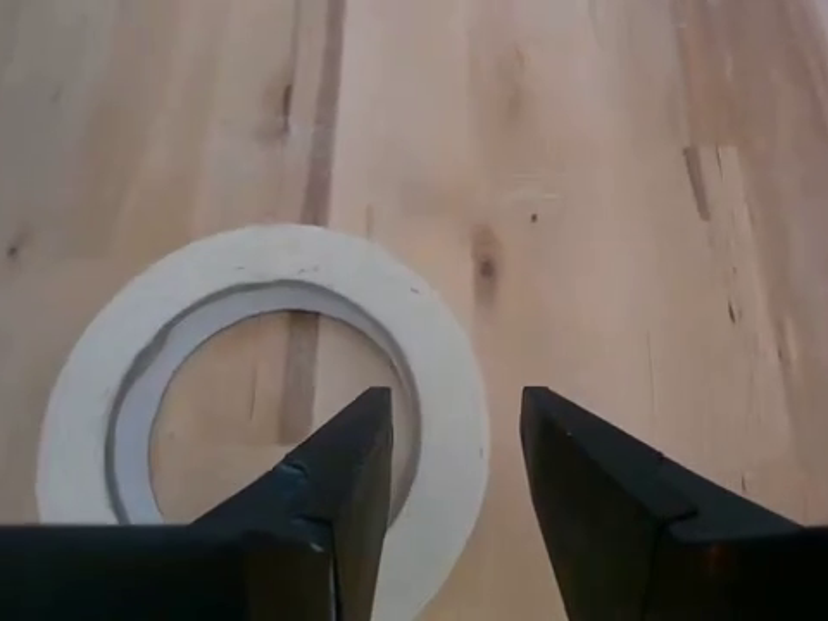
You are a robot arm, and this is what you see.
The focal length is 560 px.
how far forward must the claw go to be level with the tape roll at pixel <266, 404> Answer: Approx. 4.6 cm.
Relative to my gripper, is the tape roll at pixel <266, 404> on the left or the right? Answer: Left.
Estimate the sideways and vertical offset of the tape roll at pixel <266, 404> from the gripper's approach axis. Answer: 5.3 cm left, 2.4 cm down.
